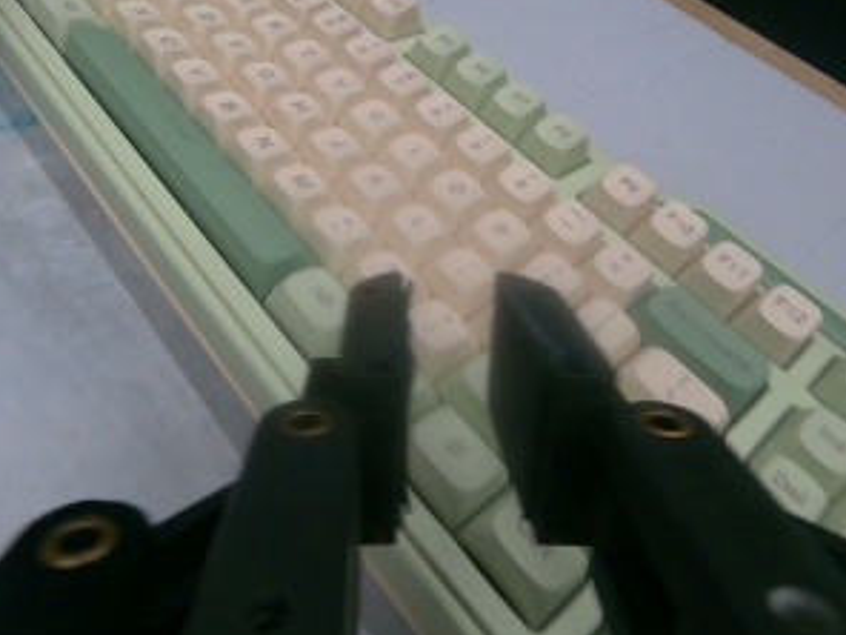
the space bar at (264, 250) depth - 15.3 cm.
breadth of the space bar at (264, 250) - 1.7 cm.
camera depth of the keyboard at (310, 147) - 18.2 cm.
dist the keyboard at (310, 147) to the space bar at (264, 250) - 4.4 cm.
